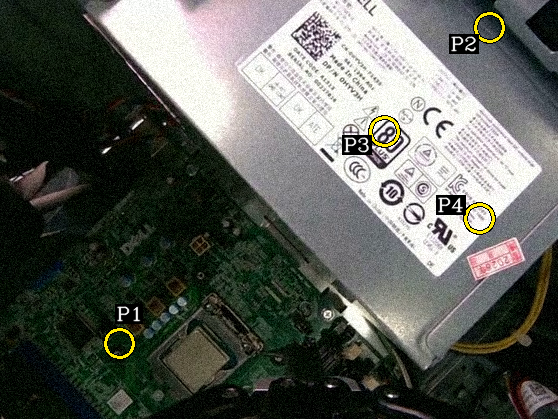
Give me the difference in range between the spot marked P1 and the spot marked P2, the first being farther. 13.1 cm
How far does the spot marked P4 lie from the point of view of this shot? 9.4 cm
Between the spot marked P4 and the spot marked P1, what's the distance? 22.6 cm
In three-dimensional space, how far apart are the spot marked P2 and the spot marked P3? 4.3 cm
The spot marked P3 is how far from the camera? 9.4 cm
